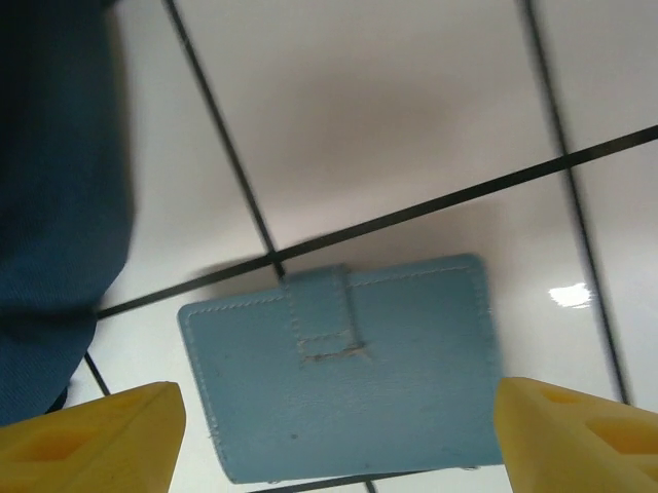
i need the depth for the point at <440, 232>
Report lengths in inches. 5.3 in
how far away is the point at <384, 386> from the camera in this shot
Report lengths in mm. 133 mm
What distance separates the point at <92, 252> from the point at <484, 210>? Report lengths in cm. 13.5 cm
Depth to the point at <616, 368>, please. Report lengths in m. 0.135 m
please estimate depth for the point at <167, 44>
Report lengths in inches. 5.2 in
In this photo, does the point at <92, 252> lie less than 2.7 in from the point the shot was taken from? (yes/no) no
